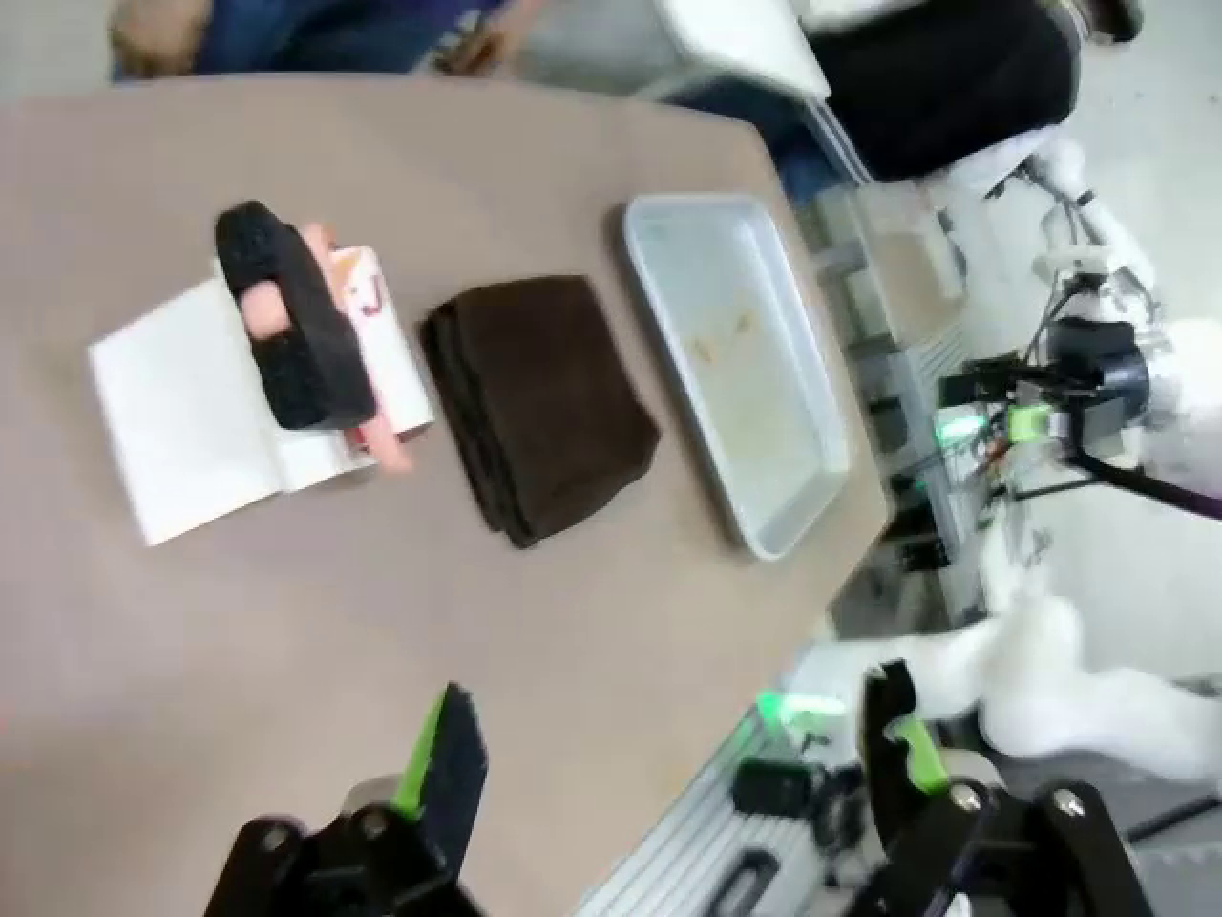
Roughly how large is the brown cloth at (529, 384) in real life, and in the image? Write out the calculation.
Real size ≈ 17.5 cm
Opposite edges: (484, 288), (590, 514)
Size in the image = √((590 - 484)² + (514 - 288)²) = 250 px
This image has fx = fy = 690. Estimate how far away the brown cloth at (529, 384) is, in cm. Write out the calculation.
Distance from the camera = focal length × real size / size in the image = 690 × 17.5 / 250 = 48.3 cm
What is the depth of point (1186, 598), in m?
2.806
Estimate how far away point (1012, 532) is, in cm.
230.7
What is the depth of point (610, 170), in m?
0.616
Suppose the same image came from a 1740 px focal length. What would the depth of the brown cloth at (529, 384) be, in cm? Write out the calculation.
Distance from the camera = focal length × real size / size in the image = 1740 × 17.5 / 250 = 121.8 cm
